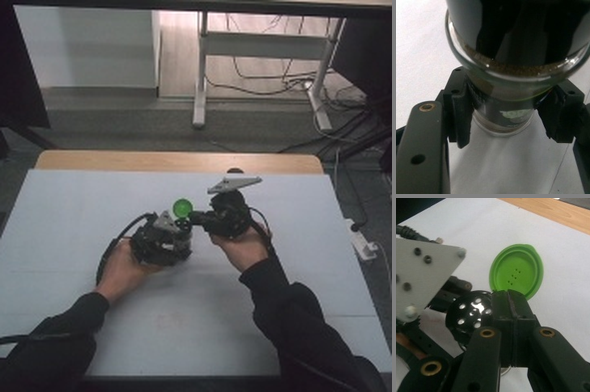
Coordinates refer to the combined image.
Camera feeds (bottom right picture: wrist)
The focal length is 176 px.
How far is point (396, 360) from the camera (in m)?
0.22
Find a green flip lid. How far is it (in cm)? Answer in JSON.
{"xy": [517, 271], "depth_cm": 10.8}
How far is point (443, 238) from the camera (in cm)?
35.4
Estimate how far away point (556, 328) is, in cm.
21.0
